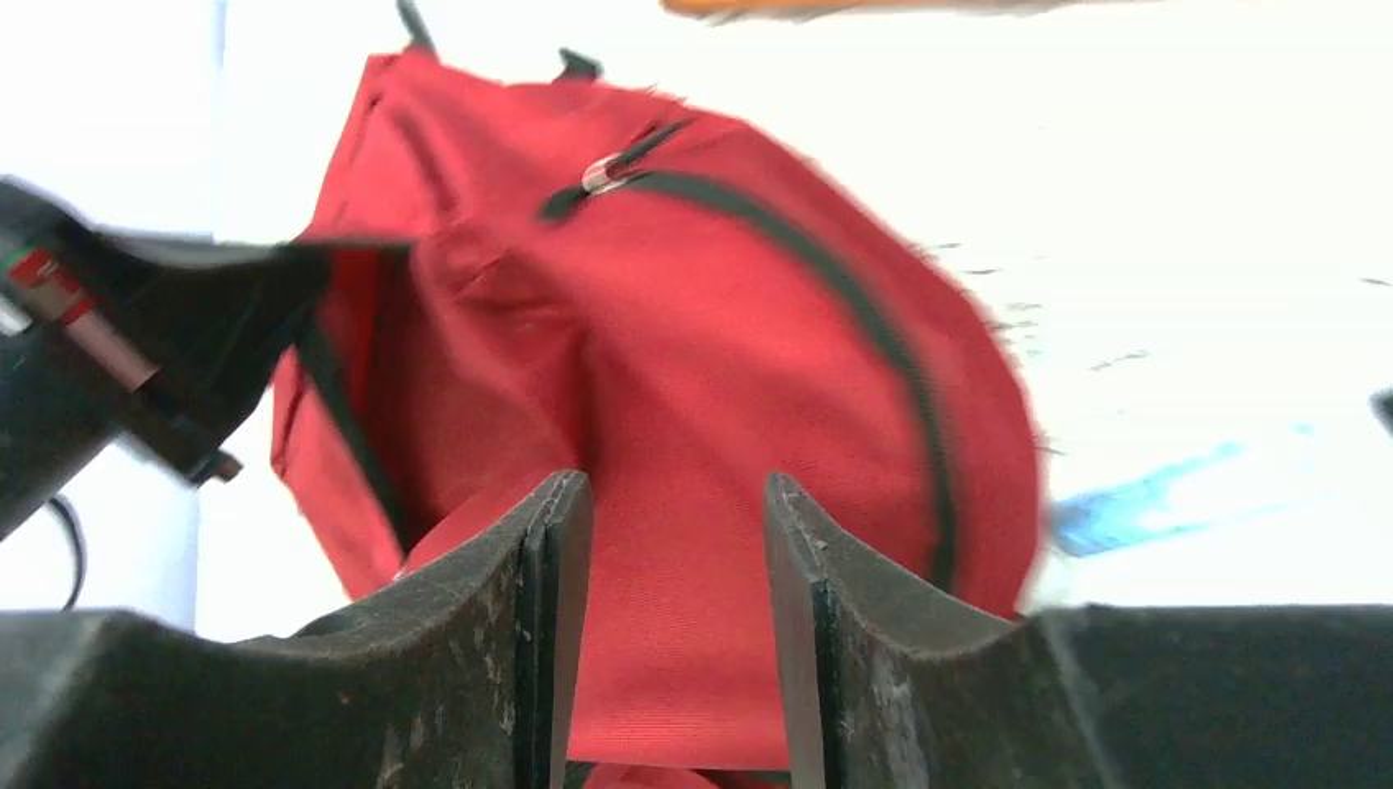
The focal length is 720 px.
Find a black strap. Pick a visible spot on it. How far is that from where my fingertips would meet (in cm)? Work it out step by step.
Where the fingertips would meet: at (675, 490), depth ≈ 14.9 cm
Black strap: at (311, 346), depth ≈ 29.4 cm
Forward = object depth - fingertip depth = 29.4 - 14.9 = 14.5 cm
Right of the fingertips ≈ -15.7 cm
Down from the fingertips ≈ -4.1 cm
Distance = √(forward² + right² + down²) = √(14.5² + (-15.7)² + (-4.1)²) = 21.8 cm
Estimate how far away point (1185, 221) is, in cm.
25.0
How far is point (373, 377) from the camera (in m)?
0.32
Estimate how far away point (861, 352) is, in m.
0.23
